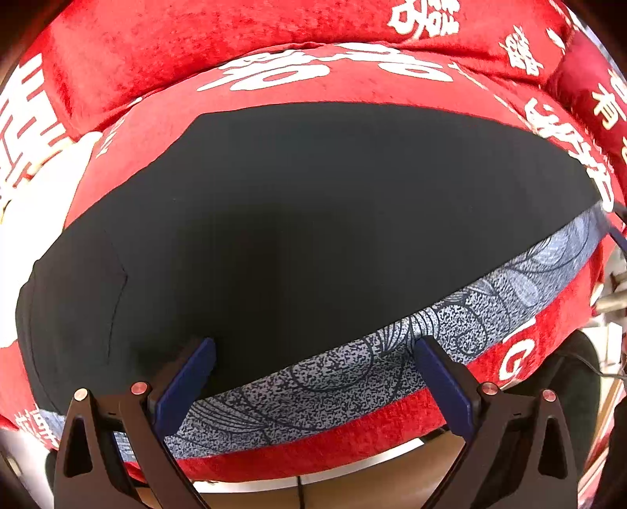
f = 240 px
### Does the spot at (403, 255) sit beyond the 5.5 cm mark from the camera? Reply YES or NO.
YES

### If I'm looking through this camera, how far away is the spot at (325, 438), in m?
around 0.124 m

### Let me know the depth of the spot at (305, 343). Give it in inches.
around 4.2 in

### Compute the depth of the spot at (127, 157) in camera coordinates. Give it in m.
around 0.182 m

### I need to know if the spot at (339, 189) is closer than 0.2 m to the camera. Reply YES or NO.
YES

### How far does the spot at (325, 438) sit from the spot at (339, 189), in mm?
around 149 mm

